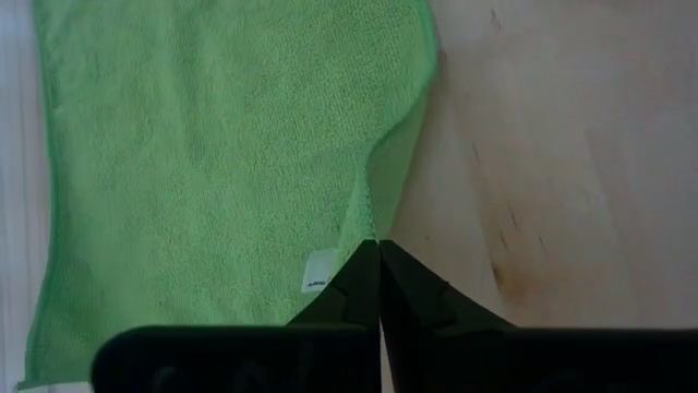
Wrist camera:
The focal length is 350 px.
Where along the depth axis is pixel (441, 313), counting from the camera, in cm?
6.3 centimetres
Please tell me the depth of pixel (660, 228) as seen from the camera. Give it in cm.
12.9 centimetres
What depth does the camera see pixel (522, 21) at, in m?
0.152 metres
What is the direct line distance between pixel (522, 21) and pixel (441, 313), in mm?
144 millimetres
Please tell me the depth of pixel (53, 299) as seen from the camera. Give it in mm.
254 millimetres
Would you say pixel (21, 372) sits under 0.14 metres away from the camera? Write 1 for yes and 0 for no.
0
